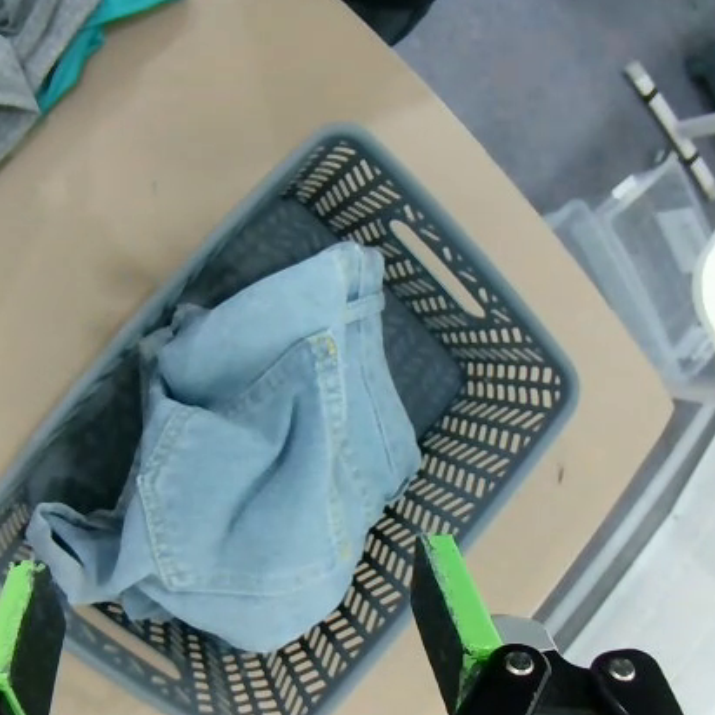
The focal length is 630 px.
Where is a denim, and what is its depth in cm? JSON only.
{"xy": [279, 444], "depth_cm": 30.8}
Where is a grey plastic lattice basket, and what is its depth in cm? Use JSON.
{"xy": [484, 383], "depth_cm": 44.4}
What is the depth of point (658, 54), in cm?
152.4
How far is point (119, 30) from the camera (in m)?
0.364
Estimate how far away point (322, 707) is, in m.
0.332
